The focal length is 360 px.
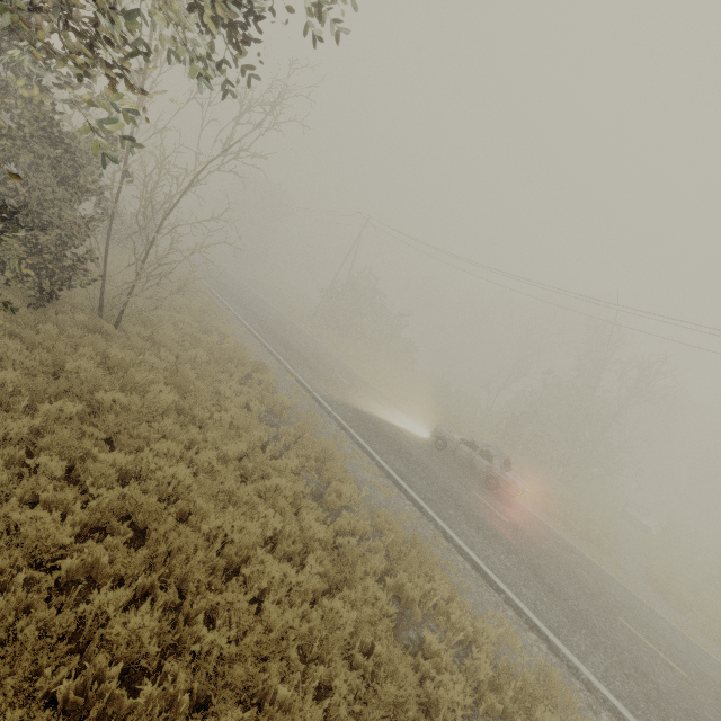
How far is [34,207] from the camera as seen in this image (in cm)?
884

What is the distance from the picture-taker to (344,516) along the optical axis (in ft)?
26.0

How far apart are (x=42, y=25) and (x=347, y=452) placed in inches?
418

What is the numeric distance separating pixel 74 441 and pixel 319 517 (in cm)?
464

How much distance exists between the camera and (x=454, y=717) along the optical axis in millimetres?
4816

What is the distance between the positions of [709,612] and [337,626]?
56.0 feet

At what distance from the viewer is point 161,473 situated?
20.2ft

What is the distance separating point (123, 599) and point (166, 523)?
1.34 metres

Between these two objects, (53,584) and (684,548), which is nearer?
(53,584)

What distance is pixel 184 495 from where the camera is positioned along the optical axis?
20.5ft

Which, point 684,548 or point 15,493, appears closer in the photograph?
point 15,493

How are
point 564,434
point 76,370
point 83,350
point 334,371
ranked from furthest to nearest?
point 564,434 → point 334,371 → point 83,350 → point 76,370

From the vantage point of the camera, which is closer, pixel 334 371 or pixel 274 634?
pixel 274 634

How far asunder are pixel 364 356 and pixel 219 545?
2756cm

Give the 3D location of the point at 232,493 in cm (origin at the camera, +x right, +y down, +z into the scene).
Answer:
(-247, 258, 696)

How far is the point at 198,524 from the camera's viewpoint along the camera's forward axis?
573 cm

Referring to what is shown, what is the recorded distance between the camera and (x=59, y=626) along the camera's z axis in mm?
3555

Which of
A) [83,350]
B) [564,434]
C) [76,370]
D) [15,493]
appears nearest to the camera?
[15,493]

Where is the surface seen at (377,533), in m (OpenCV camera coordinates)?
(0.40, 3.97, 8.27)

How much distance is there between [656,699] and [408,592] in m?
5.83

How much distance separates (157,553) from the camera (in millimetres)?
5129

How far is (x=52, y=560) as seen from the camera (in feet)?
14.9

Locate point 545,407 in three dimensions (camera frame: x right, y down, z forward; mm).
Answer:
(14233, 3591, 27688)
